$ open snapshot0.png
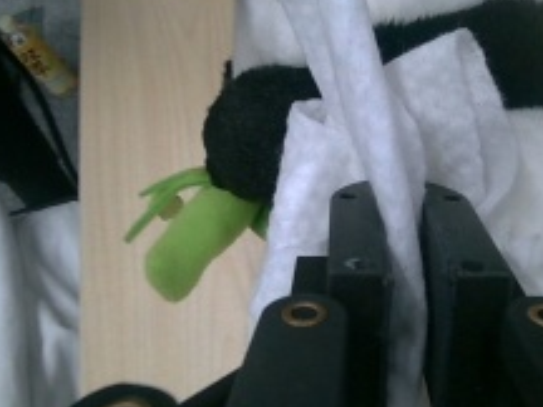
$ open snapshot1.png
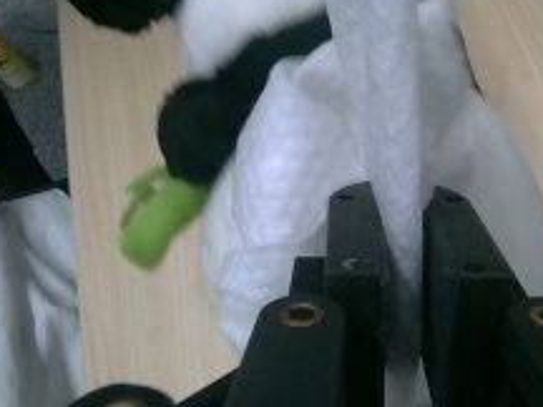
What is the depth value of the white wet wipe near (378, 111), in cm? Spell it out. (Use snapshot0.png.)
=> nine centimetres
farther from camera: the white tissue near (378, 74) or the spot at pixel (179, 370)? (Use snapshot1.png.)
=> the spot at pixel (179, 370)
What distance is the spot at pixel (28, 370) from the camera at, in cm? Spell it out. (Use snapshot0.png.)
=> thirty-two centimetres
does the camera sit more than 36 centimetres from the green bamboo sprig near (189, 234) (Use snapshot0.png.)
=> no
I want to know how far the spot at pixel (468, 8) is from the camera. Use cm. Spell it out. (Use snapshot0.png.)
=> thirteen centimetres
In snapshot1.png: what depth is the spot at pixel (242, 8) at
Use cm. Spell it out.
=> sixteen centimetres
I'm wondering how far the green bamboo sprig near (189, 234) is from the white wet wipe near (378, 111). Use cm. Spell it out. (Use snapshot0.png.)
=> eight centimetres
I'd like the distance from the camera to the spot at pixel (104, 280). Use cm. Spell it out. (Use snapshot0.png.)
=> twenty-six centimetres
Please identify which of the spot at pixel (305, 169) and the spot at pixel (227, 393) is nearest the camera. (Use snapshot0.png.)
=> the spot at pixel (227, 393)
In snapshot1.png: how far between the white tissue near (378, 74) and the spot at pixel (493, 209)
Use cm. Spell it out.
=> four centimetres
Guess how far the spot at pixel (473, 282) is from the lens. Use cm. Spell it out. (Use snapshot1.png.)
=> seven centimetres
